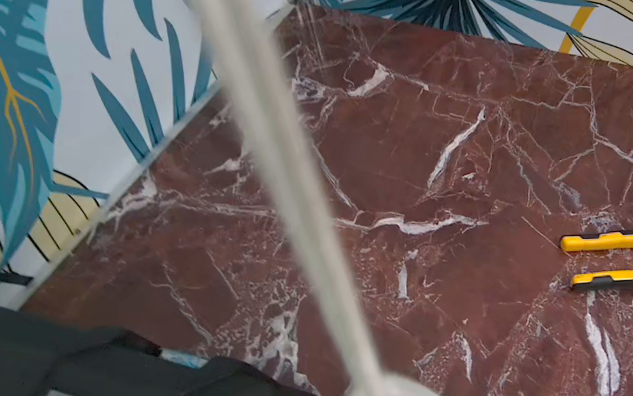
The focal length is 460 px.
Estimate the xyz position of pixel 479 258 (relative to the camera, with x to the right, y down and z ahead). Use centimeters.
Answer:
(15.6, 5.4, 41.3)

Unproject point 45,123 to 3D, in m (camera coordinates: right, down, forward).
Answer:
(-0.268, -0.072, 0.533)

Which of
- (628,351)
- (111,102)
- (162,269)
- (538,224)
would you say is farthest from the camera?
(111,102)

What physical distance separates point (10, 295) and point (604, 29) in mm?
760

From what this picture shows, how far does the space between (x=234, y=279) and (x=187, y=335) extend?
0.200 feet

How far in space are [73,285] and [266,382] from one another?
0.35 m

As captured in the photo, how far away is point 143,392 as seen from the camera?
22.6cm

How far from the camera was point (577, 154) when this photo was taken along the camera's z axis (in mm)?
450

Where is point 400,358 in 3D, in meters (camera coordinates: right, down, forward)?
(0.073, 0.128, 0.381)

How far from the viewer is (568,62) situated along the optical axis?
1.751 feet

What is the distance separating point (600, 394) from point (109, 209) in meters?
0.53

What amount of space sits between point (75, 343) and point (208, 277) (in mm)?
225

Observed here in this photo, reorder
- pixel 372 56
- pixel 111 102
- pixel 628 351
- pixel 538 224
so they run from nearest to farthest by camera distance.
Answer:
pixel 628 351
pixel 538 224
pixel 111 102
pixel 372 56

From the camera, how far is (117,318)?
479 millimetres

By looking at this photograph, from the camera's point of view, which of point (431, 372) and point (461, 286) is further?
point (461, 286)

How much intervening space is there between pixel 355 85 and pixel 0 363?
0.45 meters

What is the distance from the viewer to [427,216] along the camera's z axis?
45.6cm

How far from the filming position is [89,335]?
0.26 m

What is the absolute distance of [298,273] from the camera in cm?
45.5

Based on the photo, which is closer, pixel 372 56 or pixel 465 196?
pixel 465 196

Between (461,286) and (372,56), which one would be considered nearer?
(461,286)

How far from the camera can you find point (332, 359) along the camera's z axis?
398 millimetres

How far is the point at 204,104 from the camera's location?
0.64 metres
